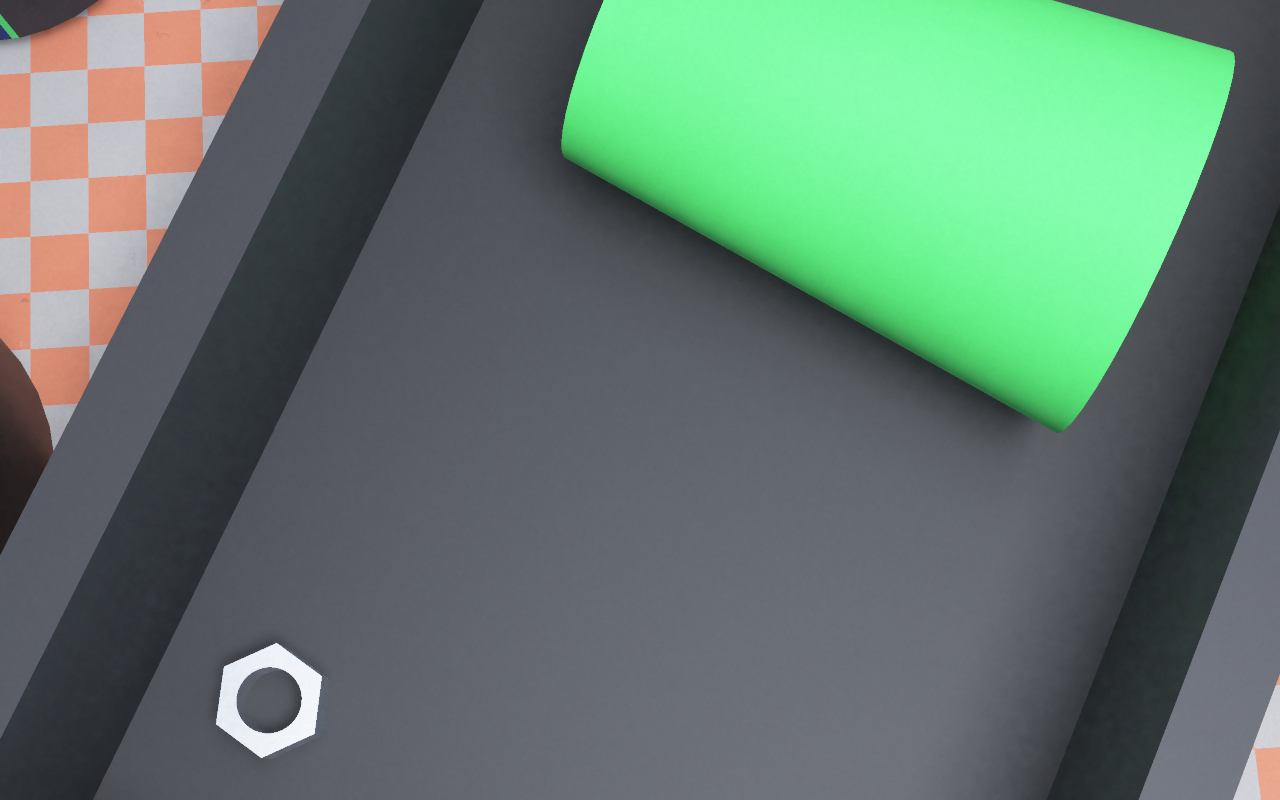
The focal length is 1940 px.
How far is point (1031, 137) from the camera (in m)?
0.333
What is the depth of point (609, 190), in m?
0.408
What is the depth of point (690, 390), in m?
0.400
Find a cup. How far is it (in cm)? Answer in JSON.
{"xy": [918, 164], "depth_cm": 33.6}
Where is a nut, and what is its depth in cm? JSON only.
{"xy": [240, 688], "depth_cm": 37.8}
